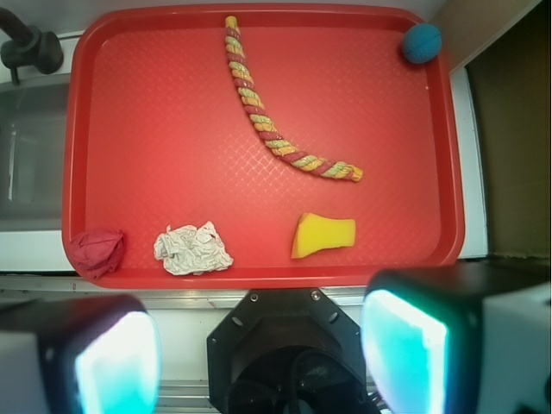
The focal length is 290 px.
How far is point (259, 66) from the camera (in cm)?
29.8
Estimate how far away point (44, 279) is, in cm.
28.0
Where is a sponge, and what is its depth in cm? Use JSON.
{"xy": [323, 235], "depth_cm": 25.8}
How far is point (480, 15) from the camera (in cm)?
23.2
